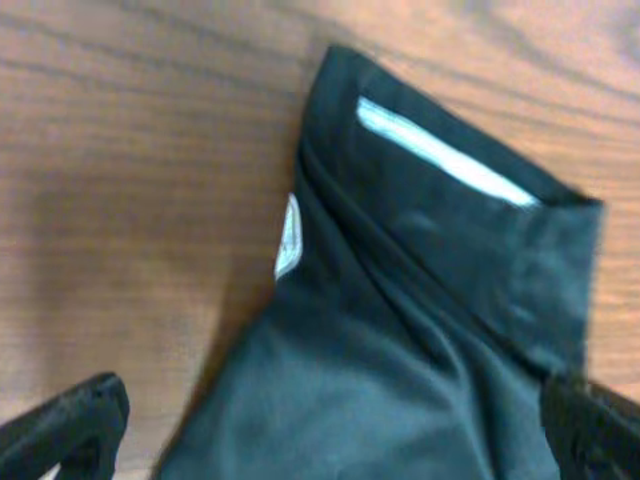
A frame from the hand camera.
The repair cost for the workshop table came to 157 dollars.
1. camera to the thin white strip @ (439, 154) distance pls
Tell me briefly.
Estimated at 181 millimeters.
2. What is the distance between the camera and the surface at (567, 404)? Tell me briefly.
About 85 millimeters from the camera.
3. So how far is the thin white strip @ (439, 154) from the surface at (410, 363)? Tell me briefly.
Approximately 87 millimeters.
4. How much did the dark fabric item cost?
The photo can't show that.
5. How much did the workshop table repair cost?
157 dollars
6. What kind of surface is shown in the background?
It is a brown surface with a visible wood grain.
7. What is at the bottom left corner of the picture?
It looks like the black tip of one of the gripper's fingers.
